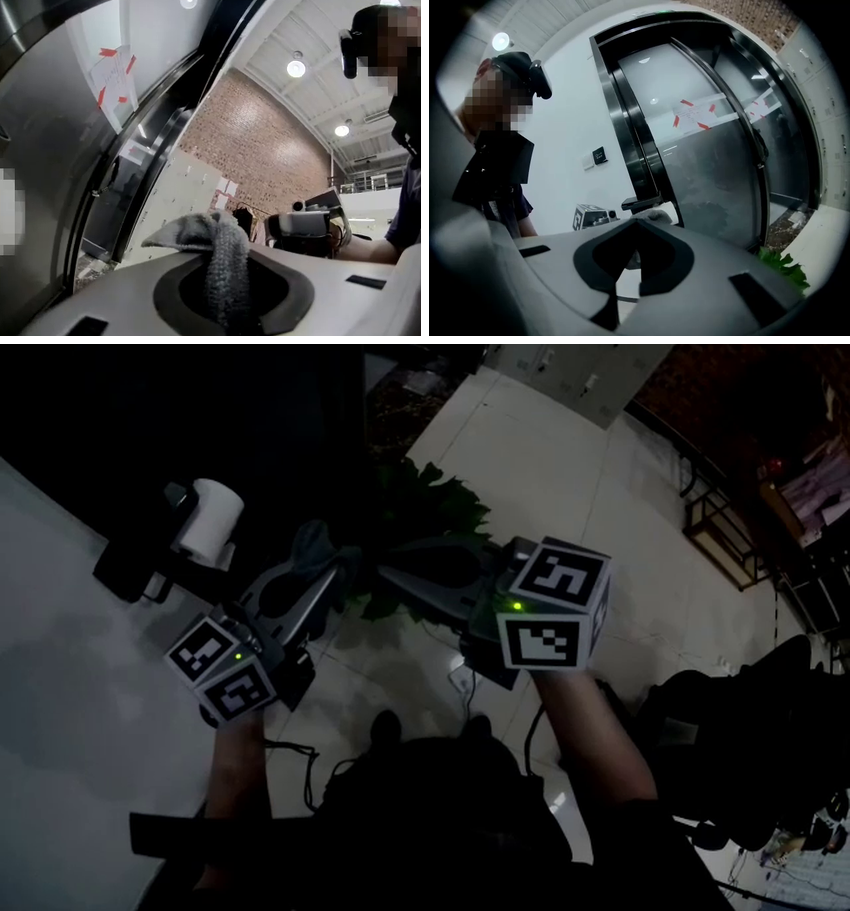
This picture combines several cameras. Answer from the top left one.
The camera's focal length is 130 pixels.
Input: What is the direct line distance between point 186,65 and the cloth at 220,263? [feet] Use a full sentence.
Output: Going straight from point 186,65 to the cloth at 220,263 covers 4.6 ft.
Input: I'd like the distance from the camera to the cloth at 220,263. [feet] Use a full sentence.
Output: By my estimate, the cloth at 220,263 is 0.2 ft from the camera.
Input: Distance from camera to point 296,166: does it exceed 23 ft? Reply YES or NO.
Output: NO
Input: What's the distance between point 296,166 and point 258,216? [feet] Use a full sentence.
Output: Going straight from point 296,166 to point 258,216 covers 6.3 ft.
